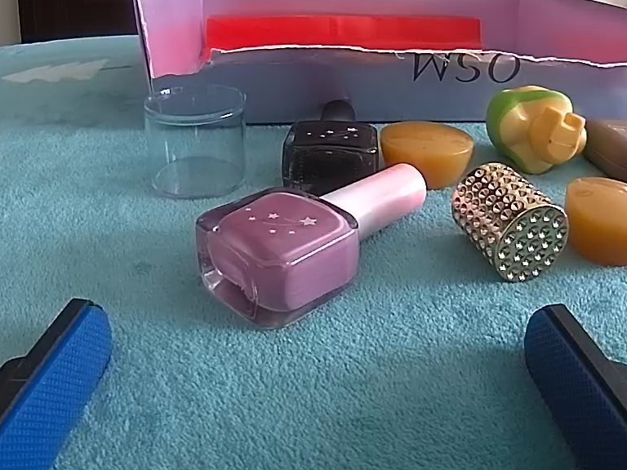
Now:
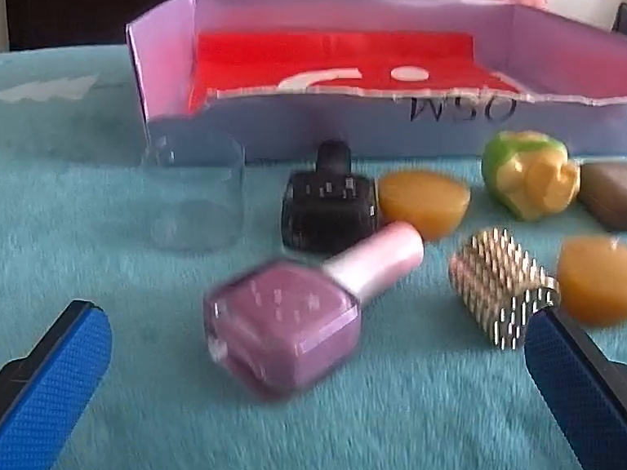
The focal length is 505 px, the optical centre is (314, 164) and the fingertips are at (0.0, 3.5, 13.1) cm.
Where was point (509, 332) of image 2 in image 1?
[515, 261]
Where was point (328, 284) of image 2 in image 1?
[325, 206]
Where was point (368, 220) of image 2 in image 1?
[370, 160]
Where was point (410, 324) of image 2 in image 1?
[412, 258]
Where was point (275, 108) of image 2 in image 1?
[279, 64]
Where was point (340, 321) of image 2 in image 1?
[337, 236]
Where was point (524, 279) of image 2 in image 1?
[530, 205]
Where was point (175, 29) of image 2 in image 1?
[182, 2]
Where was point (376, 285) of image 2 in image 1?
[377, 217]
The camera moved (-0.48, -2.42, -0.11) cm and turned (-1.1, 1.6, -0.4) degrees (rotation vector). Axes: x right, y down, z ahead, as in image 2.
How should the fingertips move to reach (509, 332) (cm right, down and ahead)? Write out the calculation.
Same point in image 1: (515, 261)
Lens distortion: too large to triangulate
Depth by eye ~ 13.3 cm
Right of the camera ~ 5.6 cm
Down from the camera ~ 4.9 cm
From the fingertips = (right, down, depth) - fingertips = (5.6, 4.9, 13.3) - (0.0, 3.5, 13.1) = (5.6, 1.4, 0.2) cm
Is that point where the fingertips would close? no
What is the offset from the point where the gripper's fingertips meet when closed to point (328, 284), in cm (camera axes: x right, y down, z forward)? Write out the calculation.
Same point in image 1: (325, 206)
Lens distortion: small
Without the rotation = (325, 206) rotated by (1.1, -1.6, 0.4) degrees = (311, 196)
Shift in y = 196 - 284 = -88 px
Pixels from centre = 196 - 164 = 32 px
Depth = (focal length * move down - pixels from centre * move ahead) / shift = (505 * (-2.42) - 32 * (-0.11)) / (-88) = (-1222.1 - (-3.52)) / (-88) = -1218.58 / (-88) = 13.8 cm
Right of the camera = (x - centre x) * depth / focal length = (328 - 314) * 13.8 / 505 = 0.4 cm
Down from the camera = (y - centre y) * depth / focal length = (284 - 164) * 13.8 / 505 = 3.3 cm
From the fingertips = (right, down, depth) - fingertips = (0.4, 3.3, 13.8) - (0.0, 3.5, 13.1) = (0.4, -0.2, 0.7) cm
Is that point where the fingertips would close? maybe
